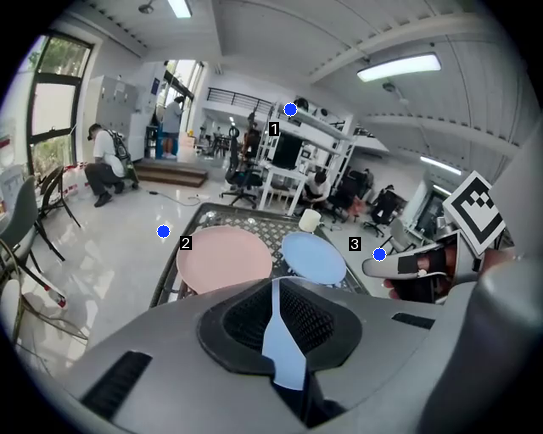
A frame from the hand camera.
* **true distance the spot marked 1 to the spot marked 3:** 3.26m
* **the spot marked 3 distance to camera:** 2.13m
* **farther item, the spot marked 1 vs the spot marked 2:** The spot marked 1
